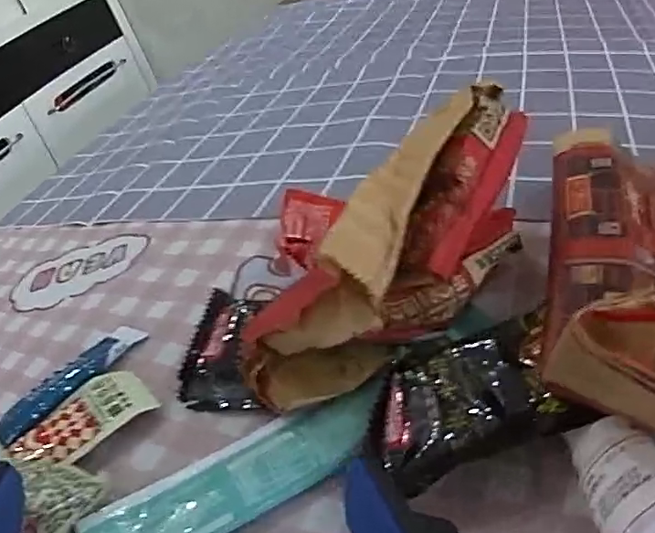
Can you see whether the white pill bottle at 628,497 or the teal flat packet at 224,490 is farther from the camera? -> That's the teal flat packet.
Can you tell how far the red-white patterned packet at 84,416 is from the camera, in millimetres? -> 197 millimetres from the camera.
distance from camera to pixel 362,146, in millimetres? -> Approximately 340 millimetres.
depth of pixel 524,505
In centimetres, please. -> Around 14.2 centimetres.
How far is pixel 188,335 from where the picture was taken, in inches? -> About 9.4 inches.
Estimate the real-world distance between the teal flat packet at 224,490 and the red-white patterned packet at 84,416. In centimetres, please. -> approx 7.4 centimetres
